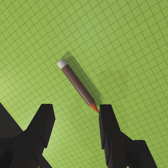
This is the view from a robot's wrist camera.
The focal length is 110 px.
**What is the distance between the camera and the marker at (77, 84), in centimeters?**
21.7 centimeters

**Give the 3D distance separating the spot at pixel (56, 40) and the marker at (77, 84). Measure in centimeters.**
9.4 centimeters

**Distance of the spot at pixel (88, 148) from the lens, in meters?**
0.273 meters

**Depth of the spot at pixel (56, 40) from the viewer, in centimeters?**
21.7 centimeters

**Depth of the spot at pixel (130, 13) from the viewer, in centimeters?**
19.2 centimeters

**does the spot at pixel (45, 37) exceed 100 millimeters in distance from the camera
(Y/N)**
Y

